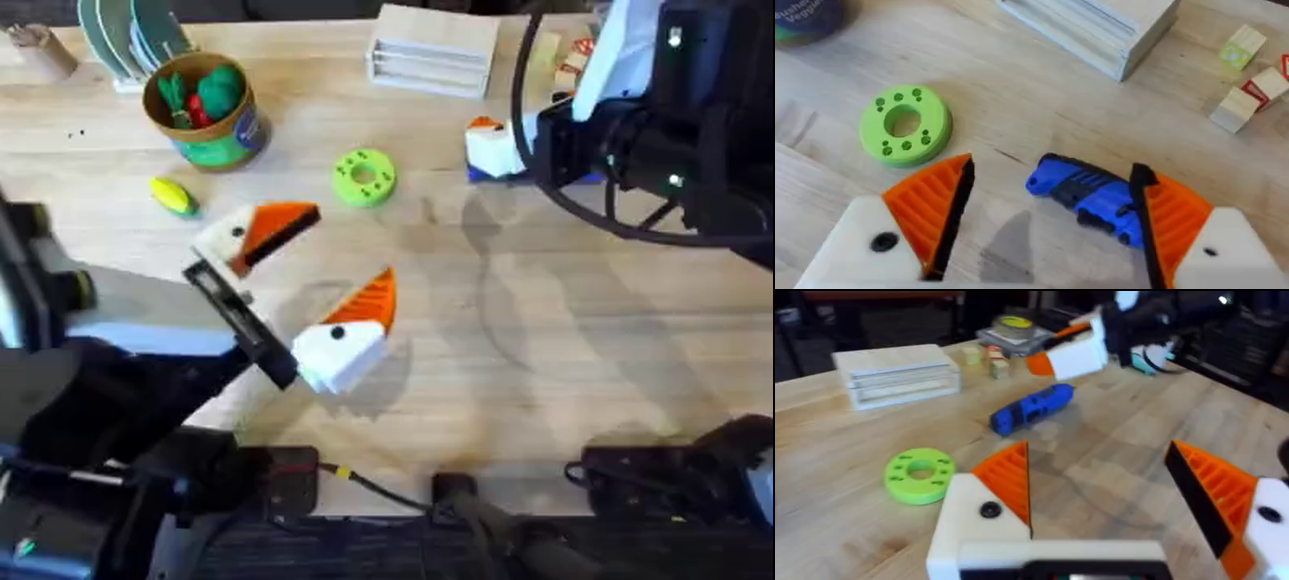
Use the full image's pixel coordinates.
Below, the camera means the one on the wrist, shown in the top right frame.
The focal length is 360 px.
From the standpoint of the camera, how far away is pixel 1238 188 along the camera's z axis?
0.34m

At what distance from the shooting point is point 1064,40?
406 millimetres

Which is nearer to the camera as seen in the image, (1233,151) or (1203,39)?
(1233,151)

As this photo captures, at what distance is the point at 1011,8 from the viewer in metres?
0.43

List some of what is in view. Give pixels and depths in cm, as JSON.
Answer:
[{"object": "utility knife", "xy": [1086, 199], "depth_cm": 30.8}]

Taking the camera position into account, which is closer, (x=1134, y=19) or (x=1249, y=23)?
(x=1134, y=19)

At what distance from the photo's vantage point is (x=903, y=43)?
426 mm

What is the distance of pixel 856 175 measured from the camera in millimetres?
364

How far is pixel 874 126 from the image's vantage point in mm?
362

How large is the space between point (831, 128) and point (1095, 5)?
31.0 cm

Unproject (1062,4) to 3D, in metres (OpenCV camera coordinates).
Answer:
(0.035, -0.158, 0.401)

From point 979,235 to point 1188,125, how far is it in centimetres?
23.9

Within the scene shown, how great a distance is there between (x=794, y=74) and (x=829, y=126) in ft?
0.29

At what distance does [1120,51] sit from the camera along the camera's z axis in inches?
13.81

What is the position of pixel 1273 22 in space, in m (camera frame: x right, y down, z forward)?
(0.288, -0.146, 0.414)

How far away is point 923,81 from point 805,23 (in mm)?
141

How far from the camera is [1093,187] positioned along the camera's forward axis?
308mm

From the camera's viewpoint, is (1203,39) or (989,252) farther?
(1203,39)
